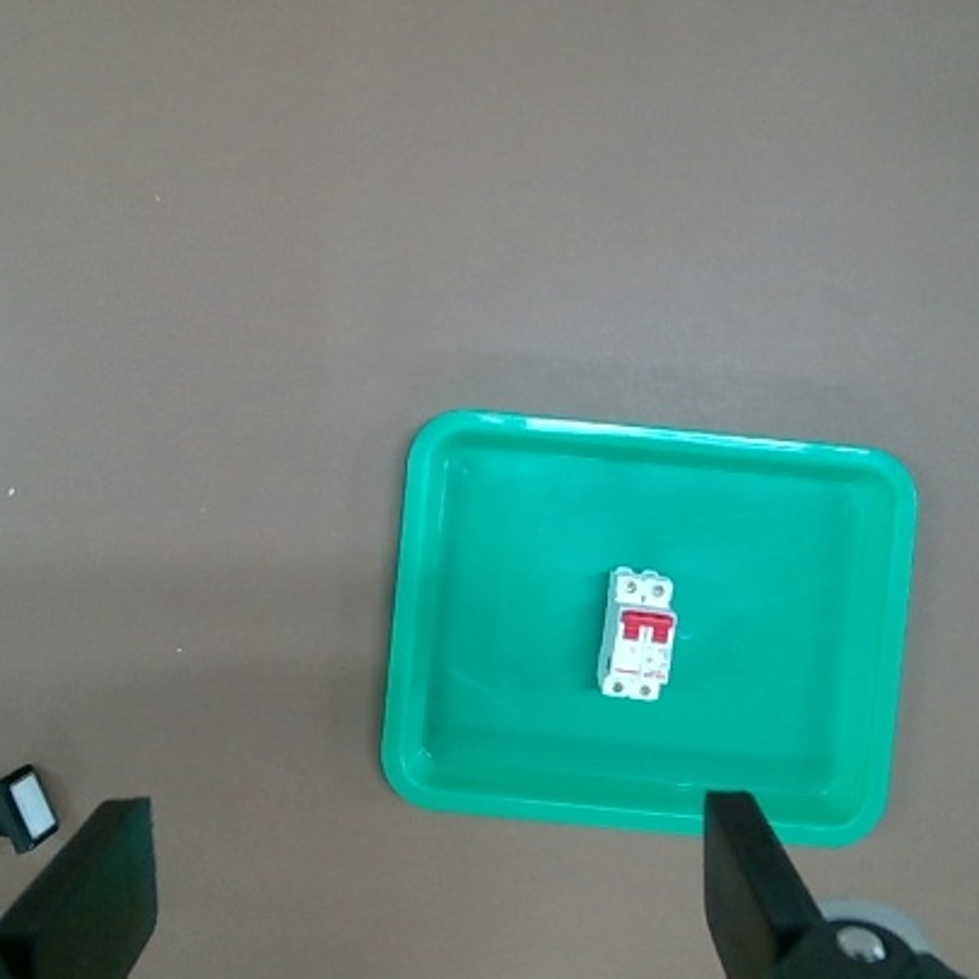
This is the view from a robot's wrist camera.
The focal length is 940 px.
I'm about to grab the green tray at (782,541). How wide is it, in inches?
13.0 in.
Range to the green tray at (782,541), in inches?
24.8 in.
